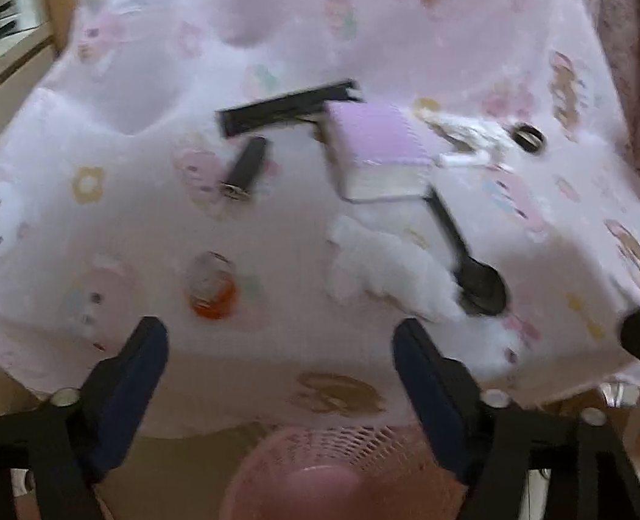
camera depth of the point at [117, 296] ... 0.160 meters.
camera depth of the point at [187, 20] ... 0.214 meters.
camera depth of the point at [451, 250] ... 0.203 meters.
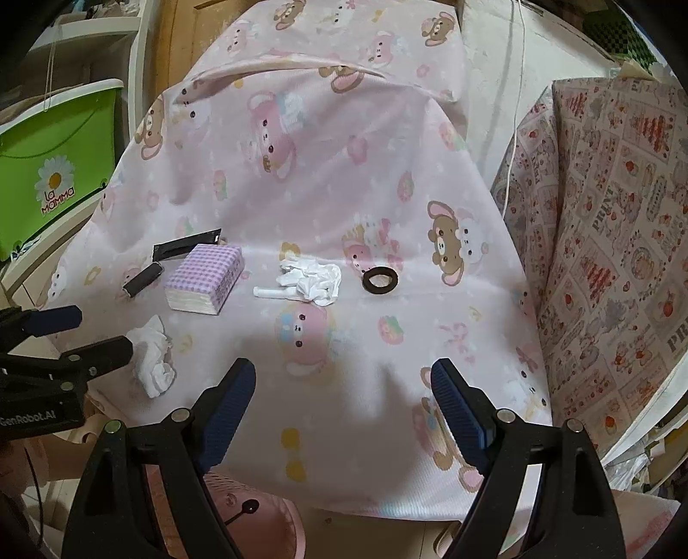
camera depth of the point at [303, 312] ... 0.222 meters.
camera depth of the point at [164, 365] ... 0.148 meters.
camera depth of the point at [443, 447] ... 0.139 meters.
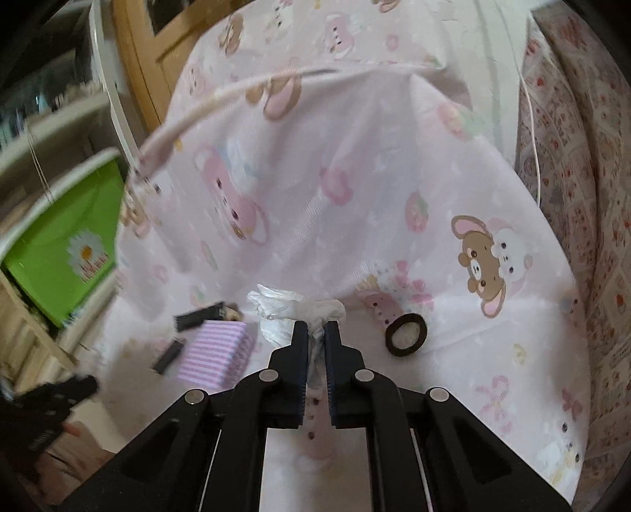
camera depth of the point at [386, 237] ... 0.168 meters.
camera depth of the point at [325, 84] ... 0.109 meters.
camera depth of the point at [163, 296] ... 0.280 meters.
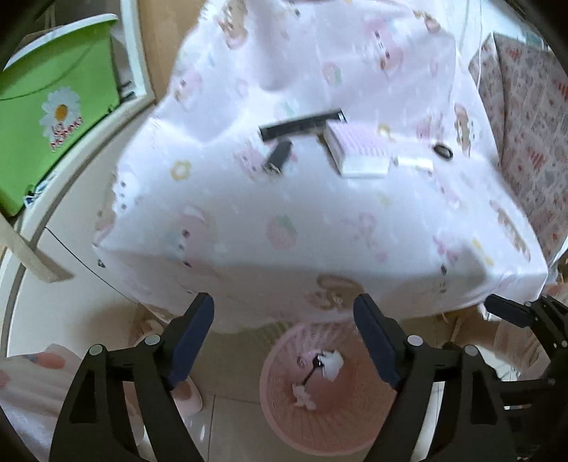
camera depth of the point at [357, 137] ... 0.192 meters.
camera depth of the point at [183, 160] ... 0.214 meters.
camera depth of the point at [387, 357] ... 0.066 meters.
